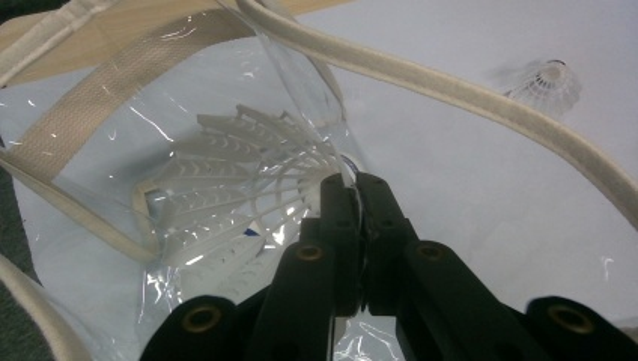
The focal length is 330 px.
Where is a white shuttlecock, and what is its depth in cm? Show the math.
Position in the image: (545, 89)
Edge pixels: (521, 72), (577, 99)
Apparent size = √((577 − 521)² + (99 − 72)²) = 62 px
True size ≈ 7.3 cm
Distance from the camera = focal length × true size ÷ apparent size = 330 × 7.3 ÷ 62 = 38.9 cm
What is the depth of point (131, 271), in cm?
25.9
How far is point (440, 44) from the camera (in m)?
0.383
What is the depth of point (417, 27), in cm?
38.6
